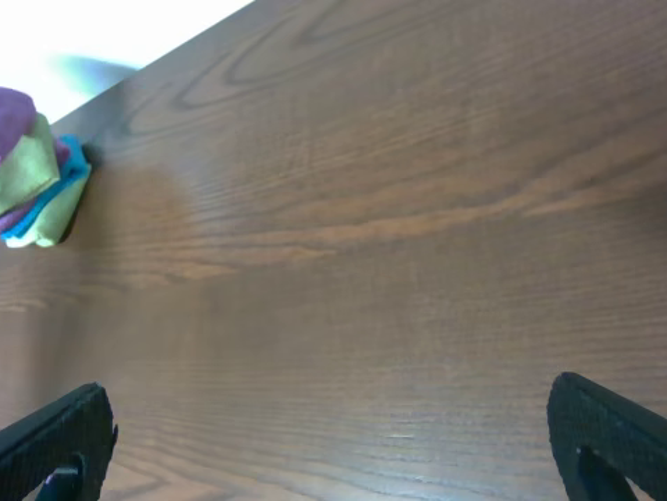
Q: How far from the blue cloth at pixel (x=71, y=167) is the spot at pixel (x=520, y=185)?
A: I get 58.4 centimeters.
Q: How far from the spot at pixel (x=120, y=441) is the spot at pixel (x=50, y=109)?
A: I get 63.5 centimeters.
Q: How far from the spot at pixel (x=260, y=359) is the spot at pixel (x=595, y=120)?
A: I get 29.0 centimeters.
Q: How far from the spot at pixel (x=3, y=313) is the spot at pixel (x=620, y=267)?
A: I get 76.9 centimeters.
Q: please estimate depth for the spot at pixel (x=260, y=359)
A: That's 36.4 centimeters.
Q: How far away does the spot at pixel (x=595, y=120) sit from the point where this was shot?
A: The camera is 28.1 centimeters from the spot at pixel (x=595, y=120).
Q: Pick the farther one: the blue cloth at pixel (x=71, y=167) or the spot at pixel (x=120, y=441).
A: The blue cloth at pixel (x=71, y=167), I'd say.
